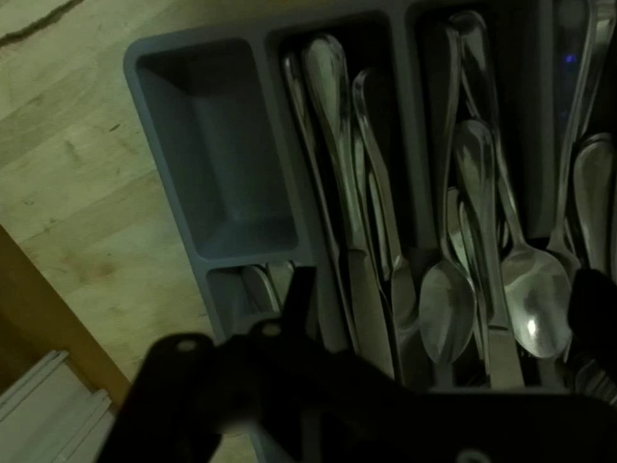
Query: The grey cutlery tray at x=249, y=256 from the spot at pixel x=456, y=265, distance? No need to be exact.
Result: Looks like 12 centimeters.
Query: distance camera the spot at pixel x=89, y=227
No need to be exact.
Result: Around 34 centimeters.
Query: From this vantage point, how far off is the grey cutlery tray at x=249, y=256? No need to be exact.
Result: It's roughly 27 centimeters from the lens.
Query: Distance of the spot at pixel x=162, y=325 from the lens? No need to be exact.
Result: Maybe 36 centimeters.
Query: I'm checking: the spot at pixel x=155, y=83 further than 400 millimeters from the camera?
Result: Nope.
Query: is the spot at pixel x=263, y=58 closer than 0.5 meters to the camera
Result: Yep.
